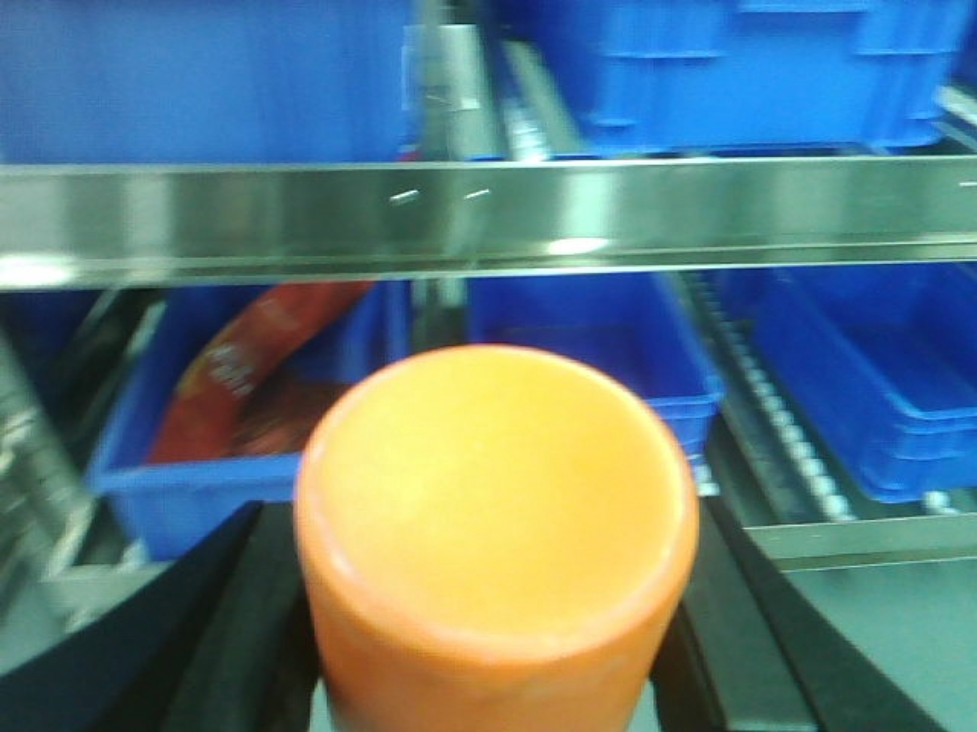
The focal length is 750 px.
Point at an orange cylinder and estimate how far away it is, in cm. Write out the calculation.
Location: (496, 519)
Edge pixels: (298, 539), (695, 539)
Size in pixels = 695 - 298 = 397 px
True size ≈ 4.4 cm
Distance from the camera = focal length × true size / size in pixels = 750 × 4.4 / 397 = 8.3 cm
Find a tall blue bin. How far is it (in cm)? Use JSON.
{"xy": [107, 80], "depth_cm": 53.8}
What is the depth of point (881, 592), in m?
1.251
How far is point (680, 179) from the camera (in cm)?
59.6
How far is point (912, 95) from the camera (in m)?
0.626
